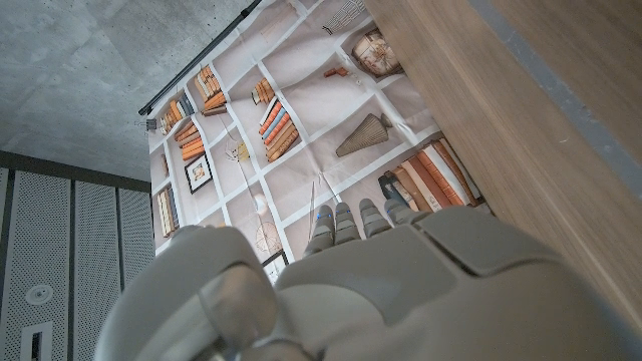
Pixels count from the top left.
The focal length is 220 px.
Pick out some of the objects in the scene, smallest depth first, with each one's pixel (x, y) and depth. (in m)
- light wooden panel: [534, 168], 0.253 m
- bookshelf print backdrop: [274, 102], 0.632 m

